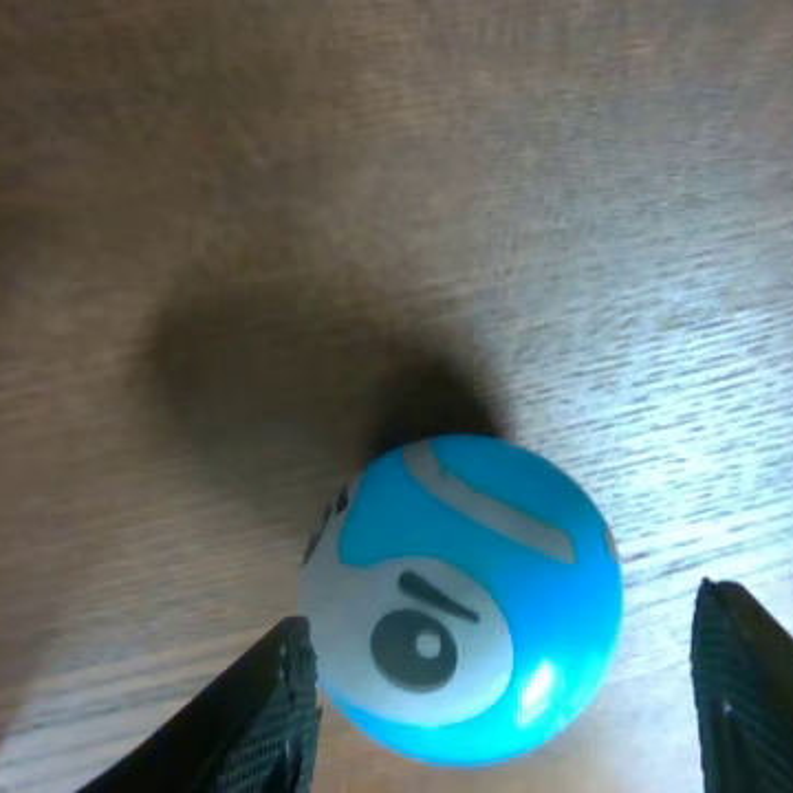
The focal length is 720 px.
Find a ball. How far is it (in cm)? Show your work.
Pixel: (461, 569)
Opposite edges: (305, 601), (622, 601)
Size in the image = 622 - 305 = 317 px
Actual size ≈ 5.3 cm
Depth = focal length * actual size / size in the image = 720 * 5.3 / 317 = 12.0 cm
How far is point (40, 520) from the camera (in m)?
0.143
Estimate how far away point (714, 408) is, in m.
0.166
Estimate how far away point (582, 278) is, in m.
0.142
